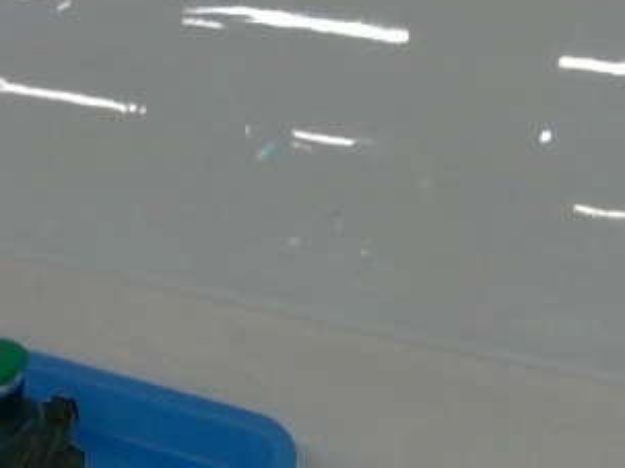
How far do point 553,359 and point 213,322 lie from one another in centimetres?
25.2

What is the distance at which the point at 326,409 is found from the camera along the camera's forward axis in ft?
1.756

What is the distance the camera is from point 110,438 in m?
0.500

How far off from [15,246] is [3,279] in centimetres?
4.8

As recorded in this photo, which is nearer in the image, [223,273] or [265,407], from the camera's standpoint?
[265,407]

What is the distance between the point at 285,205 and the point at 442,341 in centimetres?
15.7

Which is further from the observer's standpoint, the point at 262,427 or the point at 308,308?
the point at 308,308

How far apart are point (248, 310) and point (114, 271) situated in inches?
4.82

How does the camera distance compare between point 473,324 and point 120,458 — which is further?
point 473,324

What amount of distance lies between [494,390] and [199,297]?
0.766 feet

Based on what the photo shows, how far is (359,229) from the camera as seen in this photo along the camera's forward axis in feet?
2.033

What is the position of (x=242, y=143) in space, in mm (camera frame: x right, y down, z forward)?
(-53, -69, 634)

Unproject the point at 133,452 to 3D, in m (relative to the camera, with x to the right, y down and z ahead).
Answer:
(-0.107, 0.130, 0.491)

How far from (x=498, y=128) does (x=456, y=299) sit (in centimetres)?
12.9

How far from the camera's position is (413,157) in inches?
23.78

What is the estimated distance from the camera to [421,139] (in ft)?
1.971

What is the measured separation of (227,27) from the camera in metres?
0.625

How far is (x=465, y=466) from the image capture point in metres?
0.498

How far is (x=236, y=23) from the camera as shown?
62.4cm

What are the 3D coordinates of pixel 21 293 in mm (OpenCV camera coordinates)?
(-221, 46, 635)

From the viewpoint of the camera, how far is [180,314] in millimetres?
619
